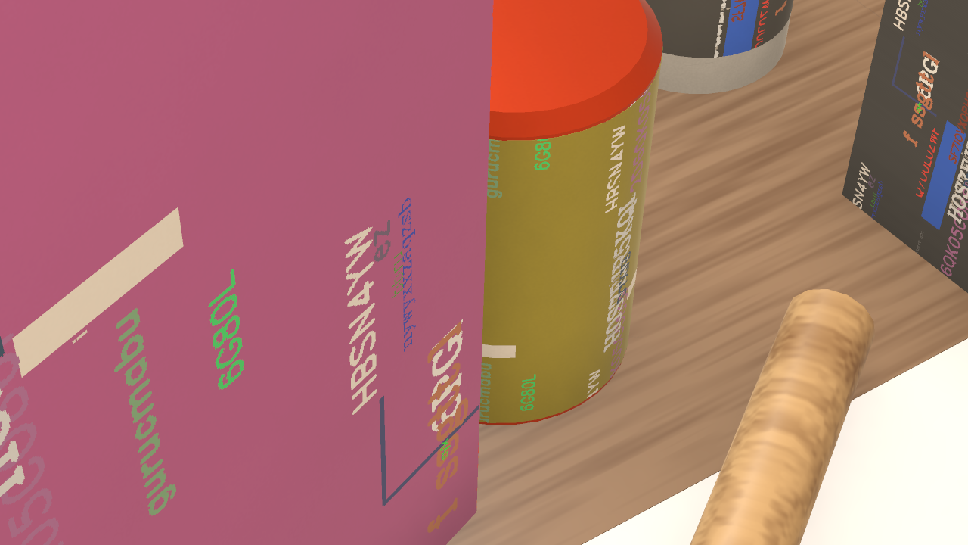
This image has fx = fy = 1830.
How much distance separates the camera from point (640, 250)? Point (640, 250) lies at roughly 54.0 cm from the camera.
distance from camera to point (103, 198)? The depth at point (103, 198) is 27.9 cm.
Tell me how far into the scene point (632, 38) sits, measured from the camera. The z-distance from the camera to point (632, 38) is 43.4 cm.
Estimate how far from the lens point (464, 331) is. The z-distance from the camera to point (464, 331) is 41.3 cm.
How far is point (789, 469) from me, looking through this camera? Measured from the camera, point (789, 469) is 45.2 cm away.
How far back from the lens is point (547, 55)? Judging by eye, point (547, 55) is 42.8 cm from the camera.
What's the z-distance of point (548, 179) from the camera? The camera sees point (548, 179) at a depth of 42.5 cm.
